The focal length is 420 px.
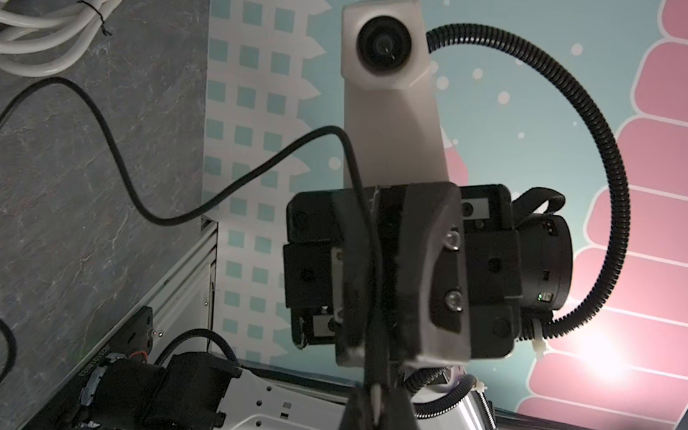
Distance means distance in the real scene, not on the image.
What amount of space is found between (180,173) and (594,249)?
2.136 feet

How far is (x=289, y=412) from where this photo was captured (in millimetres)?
481

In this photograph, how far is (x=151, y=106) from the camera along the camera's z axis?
0.489 meters

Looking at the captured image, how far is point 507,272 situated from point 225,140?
1.967ft

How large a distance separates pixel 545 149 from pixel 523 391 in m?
0.431

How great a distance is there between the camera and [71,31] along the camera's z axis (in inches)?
11.74

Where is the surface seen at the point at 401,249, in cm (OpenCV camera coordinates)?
(1.9, 1.0, 13.7)

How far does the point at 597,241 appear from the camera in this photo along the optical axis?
0.660m

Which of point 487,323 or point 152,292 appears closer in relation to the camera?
point 487,323

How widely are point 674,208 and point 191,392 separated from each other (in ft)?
2.367

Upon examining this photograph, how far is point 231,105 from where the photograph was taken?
0.682 m

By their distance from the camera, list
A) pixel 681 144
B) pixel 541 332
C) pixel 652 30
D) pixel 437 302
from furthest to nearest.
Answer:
pixel 681 144 > pixel 652 30 > pixel 541 332 > pixel 437 302

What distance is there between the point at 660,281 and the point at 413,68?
2.364 ft

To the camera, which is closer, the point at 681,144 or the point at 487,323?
the point at 487,323

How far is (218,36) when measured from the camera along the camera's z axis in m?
0.646

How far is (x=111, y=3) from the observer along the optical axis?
0.325 m

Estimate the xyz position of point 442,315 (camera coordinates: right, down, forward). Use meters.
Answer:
(0.039, 0.036, 0.164)

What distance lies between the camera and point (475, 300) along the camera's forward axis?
18.9 cm

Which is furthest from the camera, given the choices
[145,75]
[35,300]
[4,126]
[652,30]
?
[652,30]

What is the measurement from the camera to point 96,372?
478 millimetres

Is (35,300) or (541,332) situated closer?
(541,332)

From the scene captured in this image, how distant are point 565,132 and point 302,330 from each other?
570 mm

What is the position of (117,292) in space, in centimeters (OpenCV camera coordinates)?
(-25.5, 8.0, 50.4)
